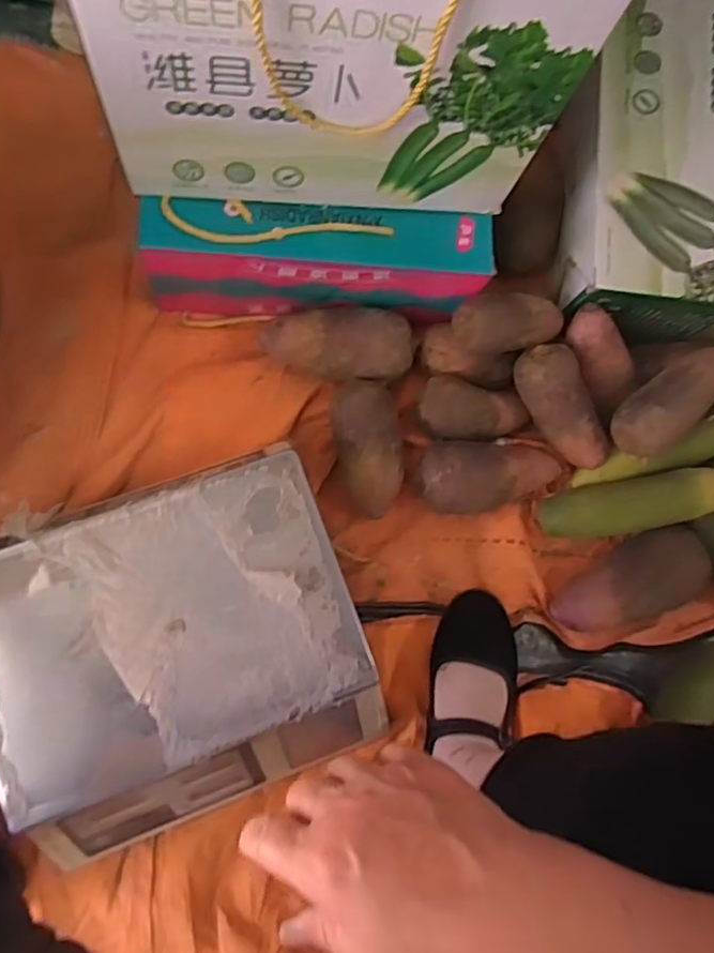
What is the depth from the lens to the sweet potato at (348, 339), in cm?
68.6
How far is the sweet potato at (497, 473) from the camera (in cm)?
69.2
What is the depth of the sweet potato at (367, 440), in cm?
67.8
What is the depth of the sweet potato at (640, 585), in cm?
68.1
